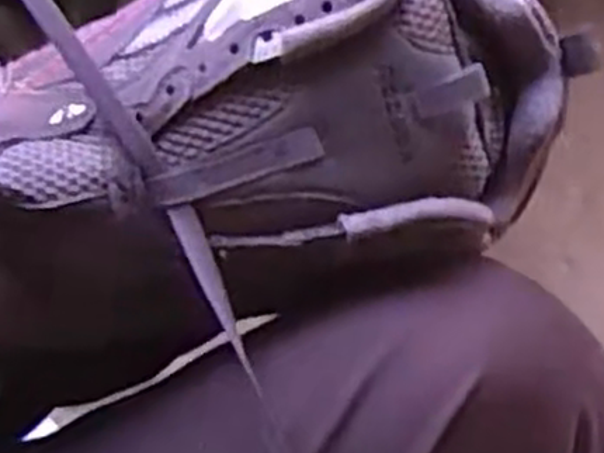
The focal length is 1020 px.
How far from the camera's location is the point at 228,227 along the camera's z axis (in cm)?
34.8

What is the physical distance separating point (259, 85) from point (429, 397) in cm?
11.7

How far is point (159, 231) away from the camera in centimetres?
35.0

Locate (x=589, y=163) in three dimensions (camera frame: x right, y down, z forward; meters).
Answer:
(0.225, -0.049, 0.789)

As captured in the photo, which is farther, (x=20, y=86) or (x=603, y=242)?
(x=603, y=242)

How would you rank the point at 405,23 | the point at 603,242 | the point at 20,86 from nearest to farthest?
the point at 405,23 < the point at 20,86 < the point at 603,242

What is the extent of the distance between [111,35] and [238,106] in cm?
6.6

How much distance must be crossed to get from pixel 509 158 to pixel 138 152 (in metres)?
0.137

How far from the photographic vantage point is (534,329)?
1.113 feet

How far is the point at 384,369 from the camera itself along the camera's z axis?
0.334 metres

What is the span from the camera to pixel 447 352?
0.331 metres

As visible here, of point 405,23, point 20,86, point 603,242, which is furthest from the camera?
point 603,242

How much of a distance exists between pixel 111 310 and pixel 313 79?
0.113m

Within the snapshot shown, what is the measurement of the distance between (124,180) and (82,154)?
0.018 m

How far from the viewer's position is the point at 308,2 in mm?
335

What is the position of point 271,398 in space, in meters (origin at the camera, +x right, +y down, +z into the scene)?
(-0.010, 0.058, 0.340)

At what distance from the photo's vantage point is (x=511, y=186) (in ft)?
1.255

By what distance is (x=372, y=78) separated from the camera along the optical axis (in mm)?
339

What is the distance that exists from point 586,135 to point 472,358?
50.4 cm

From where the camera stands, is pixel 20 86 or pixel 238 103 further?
pixel 20 86

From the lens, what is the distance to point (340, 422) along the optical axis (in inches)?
13.14

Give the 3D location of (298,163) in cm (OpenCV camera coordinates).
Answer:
(-0.1, -2.1, 34.0)

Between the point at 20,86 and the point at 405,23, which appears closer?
the point at 405,23
